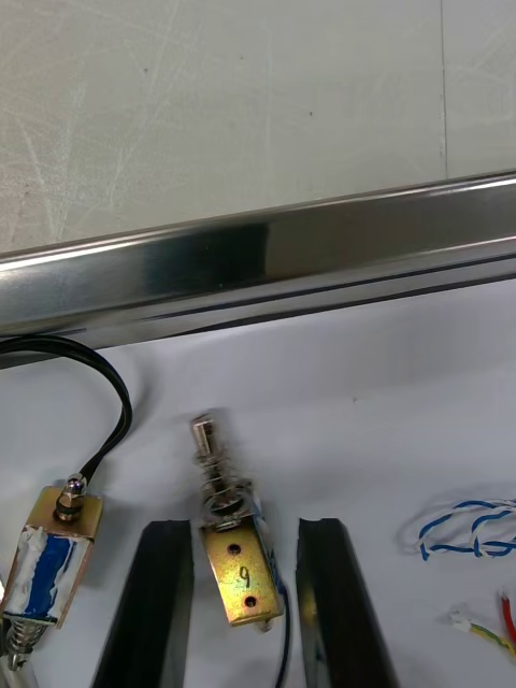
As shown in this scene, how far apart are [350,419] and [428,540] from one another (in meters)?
0.047

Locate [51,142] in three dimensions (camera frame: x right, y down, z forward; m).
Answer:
(-0.043, -0.042, 0.092)

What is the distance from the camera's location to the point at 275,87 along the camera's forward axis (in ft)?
0.308

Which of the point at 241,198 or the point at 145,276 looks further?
the point at 241,198

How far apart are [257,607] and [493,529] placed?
0.075 m

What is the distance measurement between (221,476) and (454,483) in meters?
0.067

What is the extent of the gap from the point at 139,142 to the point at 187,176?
0.013m

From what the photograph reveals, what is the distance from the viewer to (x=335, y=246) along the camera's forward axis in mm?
71

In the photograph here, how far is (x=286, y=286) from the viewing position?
0.074 metres

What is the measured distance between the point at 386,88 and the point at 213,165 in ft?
0.143

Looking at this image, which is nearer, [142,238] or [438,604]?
[142,238]

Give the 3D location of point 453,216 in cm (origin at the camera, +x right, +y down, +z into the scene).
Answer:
(3.6, -2.0, 7.3)

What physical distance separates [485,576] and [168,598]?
103 millimetres

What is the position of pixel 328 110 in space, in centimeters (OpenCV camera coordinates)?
(1.8, -5.1, 9.6)

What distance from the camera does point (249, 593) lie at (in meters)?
0.100

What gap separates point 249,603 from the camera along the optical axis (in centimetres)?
10.1

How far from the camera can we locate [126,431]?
10.3 centimetres

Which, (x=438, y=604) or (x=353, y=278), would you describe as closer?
(x=353, y=278)

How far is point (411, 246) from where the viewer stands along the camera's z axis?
0.073m

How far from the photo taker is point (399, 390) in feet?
0.364

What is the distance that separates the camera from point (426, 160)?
100mm

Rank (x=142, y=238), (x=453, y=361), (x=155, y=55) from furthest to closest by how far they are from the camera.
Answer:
(x=453, y=361), (x=155, y=55), (x=142, y=238)

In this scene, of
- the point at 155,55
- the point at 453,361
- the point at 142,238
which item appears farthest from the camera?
the point at 453,361
